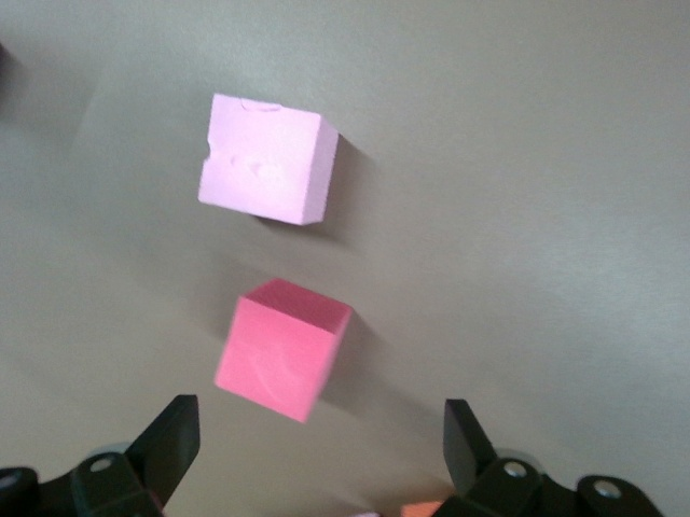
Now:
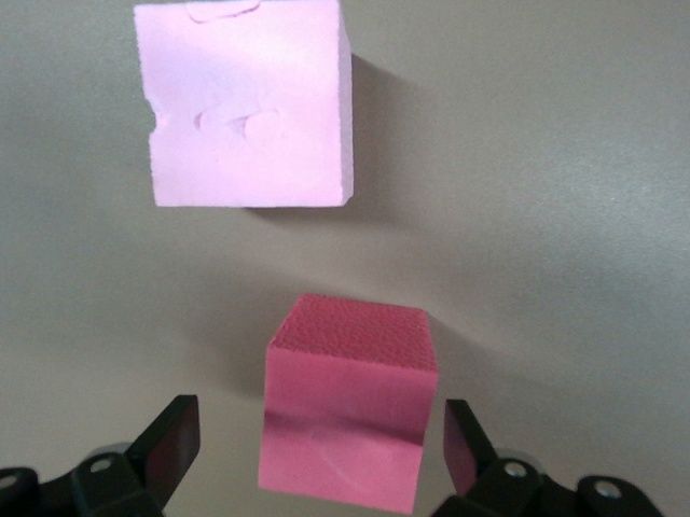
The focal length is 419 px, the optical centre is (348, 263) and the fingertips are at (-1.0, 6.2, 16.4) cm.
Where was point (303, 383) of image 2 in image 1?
[255, 324]
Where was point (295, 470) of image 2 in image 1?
[239, 378]
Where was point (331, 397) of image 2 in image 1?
[270, 337]
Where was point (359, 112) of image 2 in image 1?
[338, 172]
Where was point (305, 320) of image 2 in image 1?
[269, 290]
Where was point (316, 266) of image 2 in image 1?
[288, 261]
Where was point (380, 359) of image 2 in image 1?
[305, 320]
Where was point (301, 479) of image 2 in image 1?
[242, 385]
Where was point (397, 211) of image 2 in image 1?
[347, 238]
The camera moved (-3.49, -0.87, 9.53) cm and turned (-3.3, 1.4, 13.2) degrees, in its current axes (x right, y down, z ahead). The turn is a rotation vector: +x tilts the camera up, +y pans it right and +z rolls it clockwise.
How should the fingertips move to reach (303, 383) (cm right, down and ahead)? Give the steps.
In image 1: (255, 324)
Lens distortion: small
Without the rotation = (255, 324) rotated by (3.3, -1.4, -13.2) degrees = (259, 321)
Shift in y = 321 - 383 = -62 px
Pixels from centre = 321 - 263 = 58 px
Depth = (focal length × move down - pixels from centre × move ahead) / shift = (419 × (-0.87) - 58 × 9.53) / (-62) = (-364.53 - 552.74) / (-62) = -917.27 / (-62) = 14.8 cm
Right of the camera = (x - centre x) × depth / focal length = (303 - 348) × 14.8 / 419 = -1.6 cm
Down from the camera = (y - centre y) × depth / focal length = (383 - 263) × 14.8 / 419 = 4.2 cm
From the fingertips = (right, down, depth) - fingertips = (-1.6, 4.2, 14.8) - (-1.0, 6.2, 16.4) = (-0.6, -2.0, -1.6) cm
If I closed now, would that point be between the fingertips? no
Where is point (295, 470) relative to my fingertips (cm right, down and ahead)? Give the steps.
In image 1: (239, 378)
Lens distortion: small
Without the rotation = (239, 378) rotated by (3.3, -1.4, -13.2) degrees = (256, 376)
Shift in y = 376 - 470 = -94 px
Pixels from centre = 376 - 263 = 113 px
Depth = (focal length × move down - pixels from centre × move ahead) / shift = (419 × (-0.87) - 113 × 9.53) / (-94) = (-364.53 - 1076.89) / (-94) = -1441.42 / (-94) = 15.3 cm
Right of the camera = (x - centre x) × depth / focal length = (295 - 348) × 15.3 / 419 = -1.9 cm
Down from the camera = (y - centre y) × depth / focal length = (470 - 263) × 15.3 / 419 = 7.6 cm
From the fingertips = (right, down, depth) - fingertips = (-1.9, 7.6, 15.3) - (-1.0, 6.2, 16.4) = (-0.9, 1.4, -1.1) cm
If I closed now, would that point be between the fingertips? maybe
